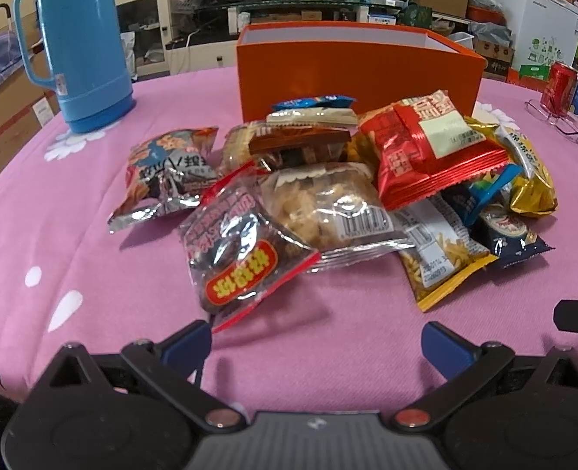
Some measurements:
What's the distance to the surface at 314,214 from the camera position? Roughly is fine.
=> 0.19 m
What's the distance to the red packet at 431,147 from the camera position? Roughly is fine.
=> 0.18 m
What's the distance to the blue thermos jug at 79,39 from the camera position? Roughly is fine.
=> 0.32 m
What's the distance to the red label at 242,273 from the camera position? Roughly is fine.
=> 0.17 m
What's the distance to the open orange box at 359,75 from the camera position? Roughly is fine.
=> 0.28 m
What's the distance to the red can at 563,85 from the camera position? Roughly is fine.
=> 0.40 m
